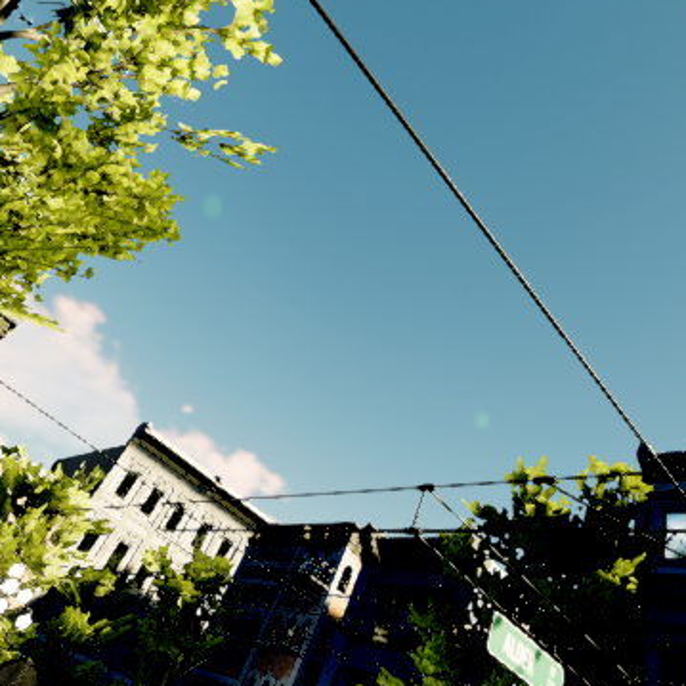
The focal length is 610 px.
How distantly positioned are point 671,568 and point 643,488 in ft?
12.3

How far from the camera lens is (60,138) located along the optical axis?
586 centimetres

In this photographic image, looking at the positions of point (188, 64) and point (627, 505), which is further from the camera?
point (627, 505)

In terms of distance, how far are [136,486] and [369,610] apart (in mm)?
14472

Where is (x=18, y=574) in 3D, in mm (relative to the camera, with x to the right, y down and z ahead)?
(-5739, 4095, 11229)

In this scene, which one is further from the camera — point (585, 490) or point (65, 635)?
point (65, 635)

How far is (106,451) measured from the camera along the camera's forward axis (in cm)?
3636

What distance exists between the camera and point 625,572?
12.8 metres

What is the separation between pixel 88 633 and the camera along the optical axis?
20393mm

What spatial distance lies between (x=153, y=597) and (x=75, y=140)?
1167 inches

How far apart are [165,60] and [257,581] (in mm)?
26596

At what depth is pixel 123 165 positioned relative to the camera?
20.5 ft

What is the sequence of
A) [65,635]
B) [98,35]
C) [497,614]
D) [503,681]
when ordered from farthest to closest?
[65,635]
[503,681]
[497,614]
[98,35]

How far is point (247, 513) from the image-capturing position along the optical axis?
3478 centimetres

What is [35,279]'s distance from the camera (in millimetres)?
6854

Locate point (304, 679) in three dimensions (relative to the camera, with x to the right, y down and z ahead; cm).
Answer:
(-138, 1275, 2363)

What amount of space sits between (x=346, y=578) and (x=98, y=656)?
12.3 m

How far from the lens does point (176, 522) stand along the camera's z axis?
32.5 metres

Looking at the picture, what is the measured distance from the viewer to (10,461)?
819 inches

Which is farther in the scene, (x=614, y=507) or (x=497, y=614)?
(x=614, y=507)

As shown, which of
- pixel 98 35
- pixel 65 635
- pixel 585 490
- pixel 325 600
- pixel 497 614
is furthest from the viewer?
pixel 325 600

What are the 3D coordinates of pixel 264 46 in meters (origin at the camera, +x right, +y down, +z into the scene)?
(-0.89, -3.43, 7.02)

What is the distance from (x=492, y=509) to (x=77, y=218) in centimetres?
1269
